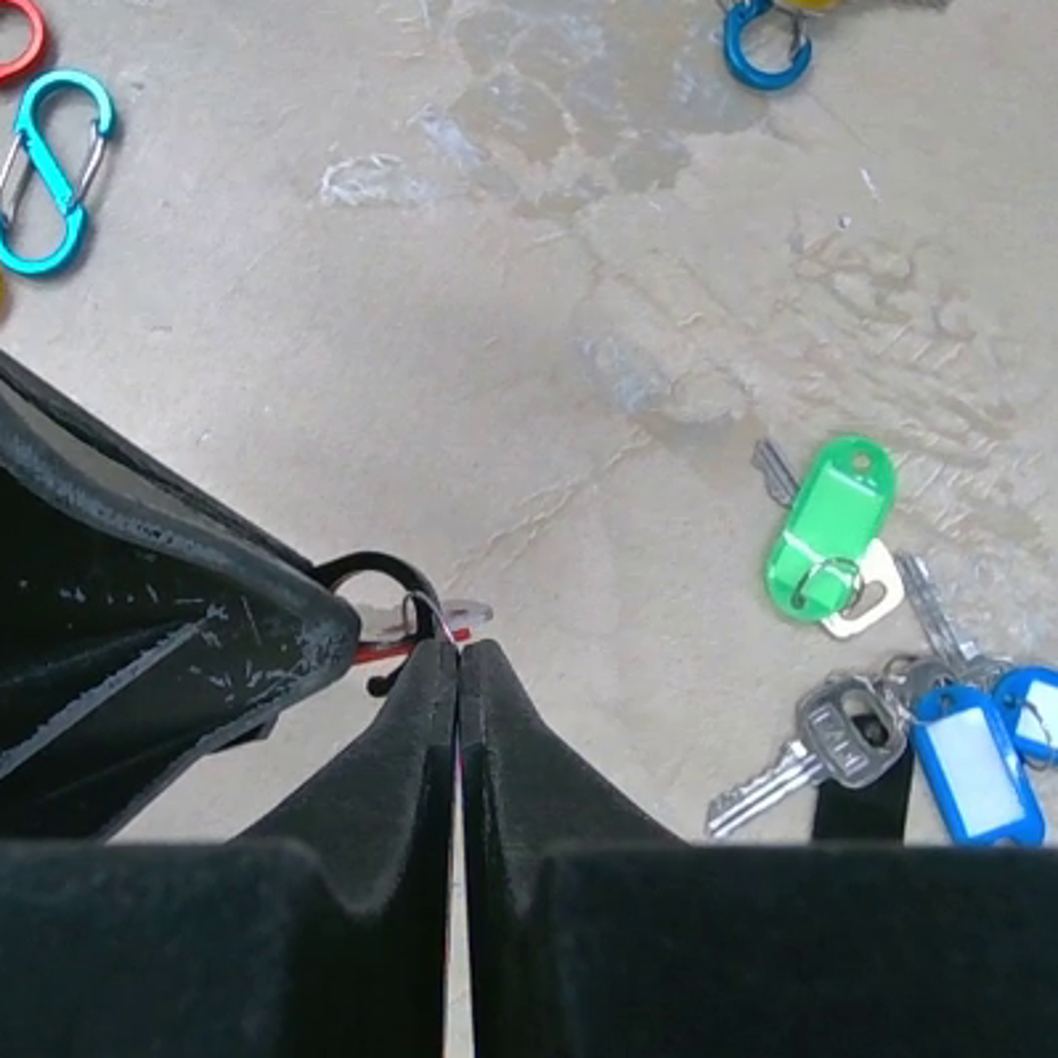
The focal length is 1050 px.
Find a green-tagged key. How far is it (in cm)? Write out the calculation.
Location: (839, 510)
Endpoints: (795, 616), (868, 440)
Span in the image = √((868 − 795)² + (616 − 440)²) = 191 px
True span ≈ 4.9 cm
Distance = focal length × true span ÷ span in the image = 1050 × 4.9 ÷ 191 = 26.9 cm
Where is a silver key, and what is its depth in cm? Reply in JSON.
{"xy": [828, 749], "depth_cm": 25.4}
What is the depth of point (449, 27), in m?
0.263
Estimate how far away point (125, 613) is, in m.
0.117
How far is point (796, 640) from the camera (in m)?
0.259
